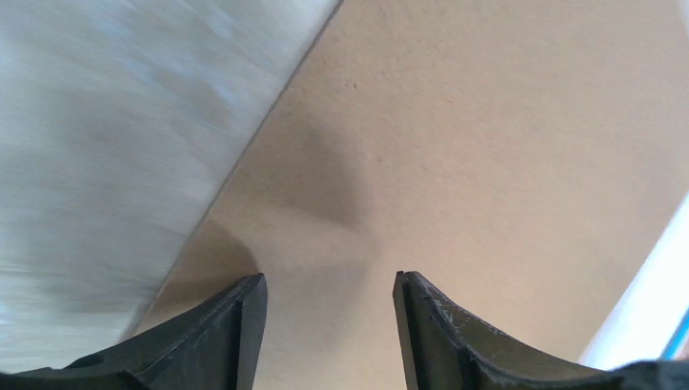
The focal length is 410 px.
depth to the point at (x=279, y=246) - 14.9 centimetres
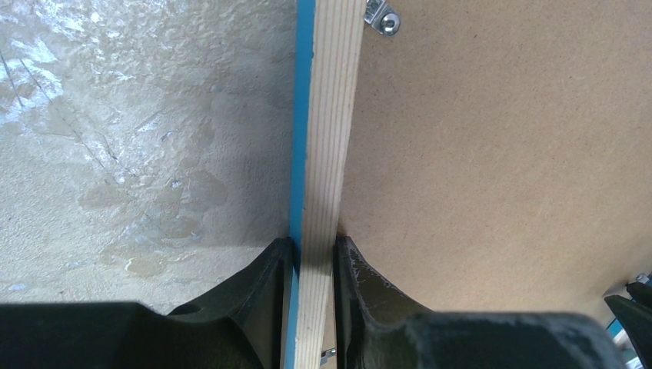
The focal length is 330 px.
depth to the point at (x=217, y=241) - 14.1 centimetres
